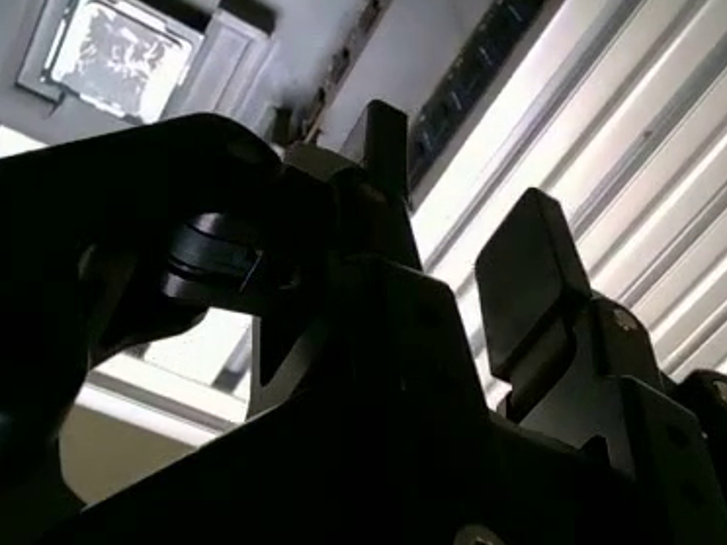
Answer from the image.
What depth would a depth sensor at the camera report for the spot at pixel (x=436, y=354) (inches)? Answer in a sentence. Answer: I'd say 3.3 in.
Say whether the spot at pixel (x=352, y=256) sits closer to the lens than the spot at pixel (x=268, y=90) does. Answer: yes
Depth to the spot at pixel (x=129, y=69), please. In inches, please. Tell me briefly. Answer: Approximately 9.0 in.
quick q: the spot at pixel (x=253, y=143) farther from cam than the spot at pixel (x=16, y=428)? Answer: yes
